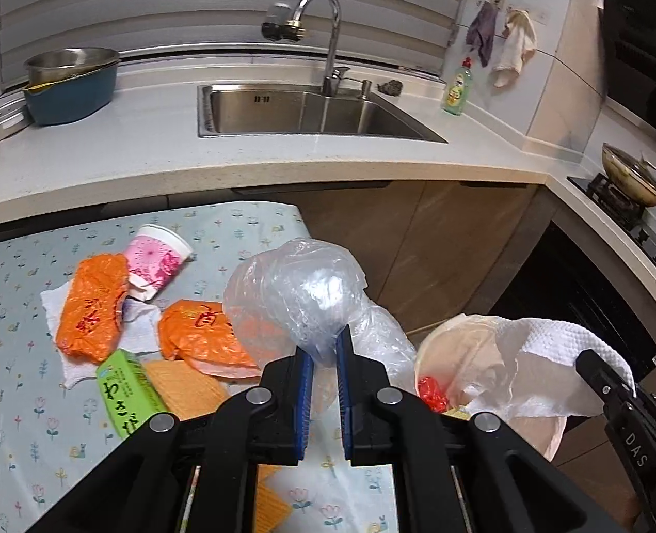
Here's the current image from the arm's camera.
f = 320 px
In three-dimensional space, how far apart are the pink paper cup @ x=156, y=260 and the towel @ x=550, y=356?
around 0.390 metres
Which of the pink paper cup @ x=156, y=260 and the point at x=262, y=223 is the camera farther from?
the point at x=262, y=223
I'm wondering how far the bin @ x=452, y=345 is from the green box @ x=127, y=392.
around 0.425 metres
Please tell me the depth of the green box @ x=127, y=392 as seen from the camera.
around 0.217 metres
